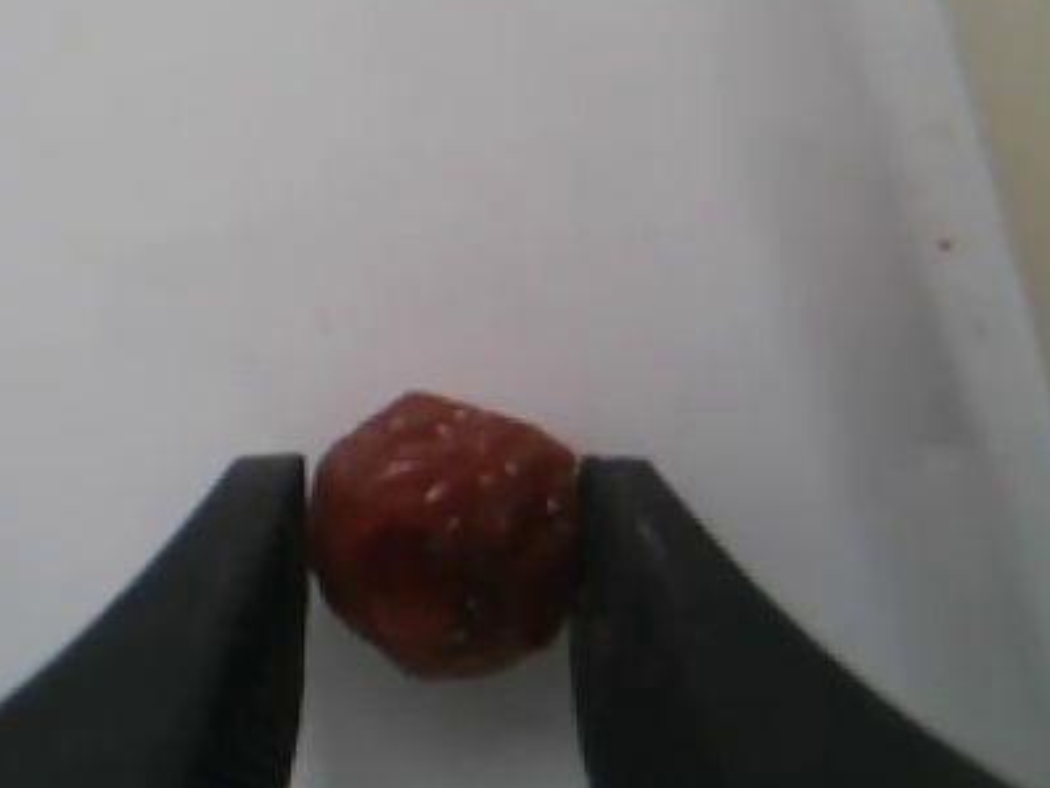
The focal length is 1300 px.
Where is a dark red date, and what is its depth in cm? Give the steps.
Pixel: (448, 530)
Opposite edges: (434, 678), (450, 398)
Span in the image = √((450 − 434)² + (678 − 398)²) = 280 px
Real span ≈ 2.5 cm
Distance from the camera = focal length × real span / span in the image = 1300 × 2.5 / 280 = 11.6 cm
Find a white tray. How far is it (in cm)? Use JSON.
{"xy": [125, 25], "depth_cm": 12.8}
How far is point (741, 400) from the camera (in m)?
0.12
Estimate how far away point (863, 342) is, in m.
0.12
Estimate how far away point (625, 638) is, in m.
0.10
